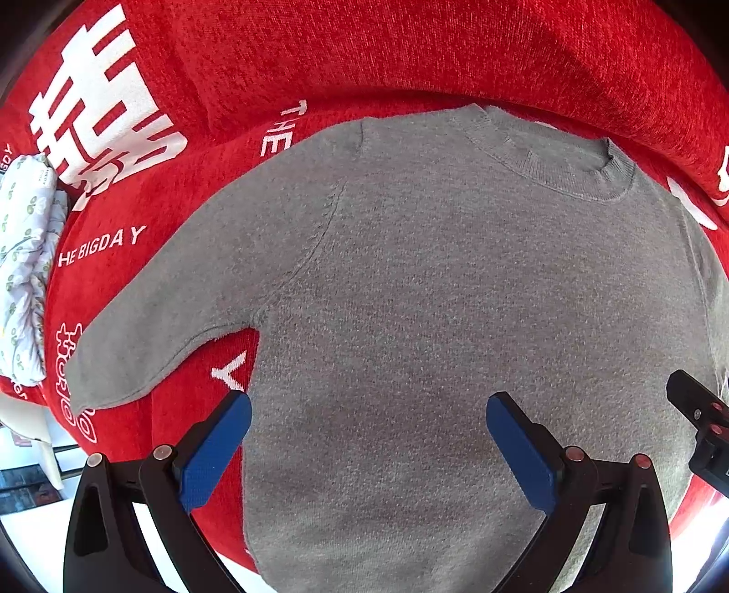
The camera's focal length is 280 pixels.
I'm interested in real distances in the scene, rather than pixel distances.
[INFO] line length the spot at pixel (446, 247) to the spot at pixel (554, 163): 11 cm
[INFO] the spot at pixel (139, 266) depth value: 22 cm
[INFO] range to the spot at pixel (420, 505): 12 cm
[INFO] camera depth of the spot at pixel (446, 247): 14 cm
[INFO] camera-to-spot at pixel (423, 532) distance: 12 cm
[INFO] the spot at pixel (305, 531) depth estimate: 13 cm
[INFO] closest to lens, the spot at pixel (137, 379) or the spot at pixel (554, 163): the spot at pixel (554, 163)
